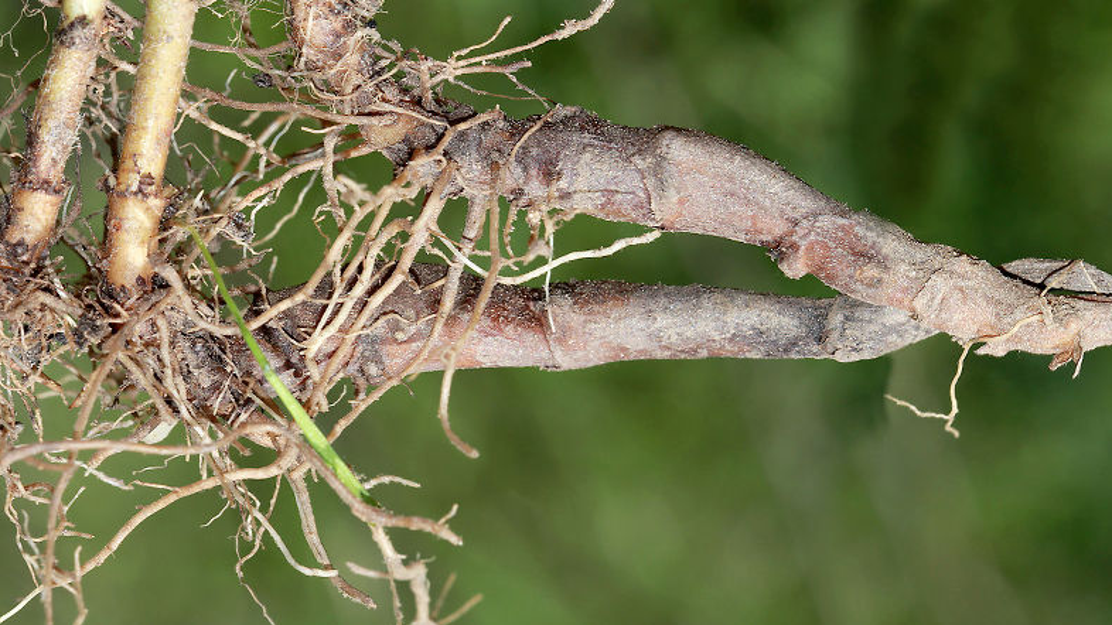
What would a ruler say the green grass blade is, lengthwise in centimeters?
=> 4.3 cm
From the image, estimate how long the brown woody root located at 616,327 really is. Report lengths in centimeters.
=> 9.7 cm
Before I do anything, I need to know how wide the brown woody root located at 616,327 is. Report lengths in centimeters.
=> 1.2 cm
